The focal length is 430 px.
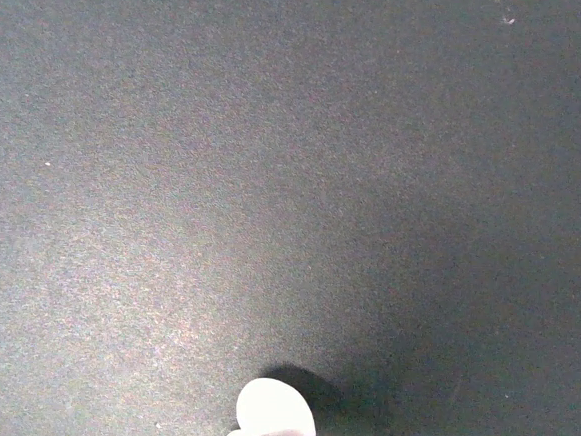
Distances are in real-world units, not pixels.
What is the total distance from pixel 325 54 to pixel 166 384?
10.1 cm

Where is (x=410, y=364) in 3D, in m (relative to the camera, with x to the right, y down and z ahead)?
(0.032, 0.039, 0.113)

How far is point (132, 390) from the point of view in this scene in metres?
0.124

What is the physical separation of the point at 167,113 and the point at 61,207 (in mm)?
41

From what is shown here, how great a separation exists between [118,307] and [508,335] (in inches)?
4.20

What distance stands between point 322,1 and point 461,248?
76 mm

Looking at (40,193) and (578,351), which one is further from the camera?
(40,193)

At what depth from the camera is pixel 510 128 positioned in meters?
0.109

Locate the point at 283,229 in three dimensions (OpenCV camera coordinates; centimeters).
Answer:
(-0.2, 0.3, 11.8)

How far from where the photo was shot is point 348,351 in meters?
0.115

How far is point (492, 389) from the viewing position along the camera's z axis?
4.34 inches

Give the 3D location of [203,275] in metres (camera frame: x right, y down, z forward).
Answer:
(-0.024, 0.016, 0.121)

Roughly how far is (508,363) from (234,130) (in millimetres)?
96

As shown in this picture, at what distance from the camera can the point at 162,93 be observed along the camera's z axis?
123mm

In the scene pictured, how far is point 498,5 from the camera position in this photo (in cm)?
11.0

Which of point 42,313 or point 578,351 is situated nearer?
point 578,351

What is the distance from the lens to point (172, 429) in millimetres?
123

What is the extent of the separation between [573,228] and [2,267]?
159mm

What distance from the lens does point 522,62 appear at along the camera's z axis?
0.109 metres

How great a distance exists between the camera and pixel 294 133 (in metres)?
0.117
